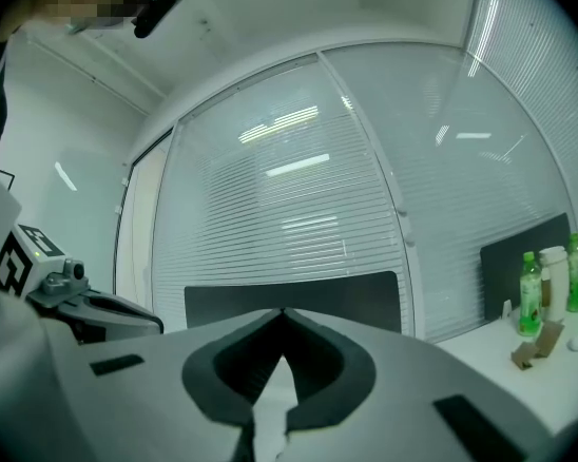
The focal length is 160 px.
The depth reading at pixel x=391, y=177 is 46.5 centimetres.
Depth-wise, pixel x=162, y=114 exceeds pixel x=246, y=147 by 55.8 centimetres.
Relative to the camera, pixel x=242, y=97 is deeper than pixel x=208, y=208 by 15.0 centimetres.
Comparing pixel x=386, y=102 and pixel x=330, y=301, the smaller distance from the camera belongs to pixel x=330, y=301.
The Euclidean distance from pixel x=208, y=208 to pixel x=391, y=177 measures 76.7 centimetres.
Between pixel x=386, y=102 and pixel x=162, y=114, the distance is 215.2 centimetres.
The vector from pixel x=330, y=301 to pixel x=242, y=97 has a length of 124.7 centimetres.
